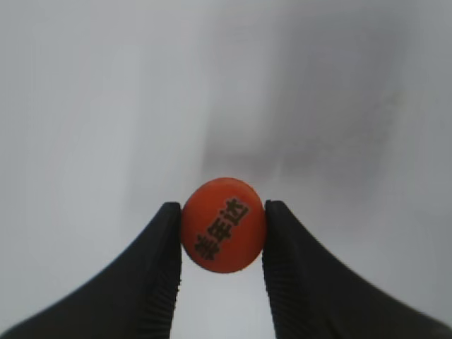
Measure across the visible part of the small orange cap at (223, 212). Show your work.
Real size: about 3.1 cm
Edge pixels: (223, 178), (223, 273)
Apparent size = 273 - 178 = 95 px
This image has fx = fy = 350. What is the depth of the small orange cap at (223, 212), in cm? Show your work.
Distance from the camera = focal length * real size / apparent size = 350 * 3.1 / 95 = 11.4 cm
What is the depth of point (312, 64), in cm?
14.7
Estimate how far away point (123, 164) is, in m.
0.166
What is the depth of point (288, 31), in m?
0.147
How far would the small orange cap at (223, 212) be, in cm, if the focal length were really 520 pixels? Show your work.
Distance from the camera = focal length * real size / apparent size = 520 * 3.1 / 95 = 17.0 cm
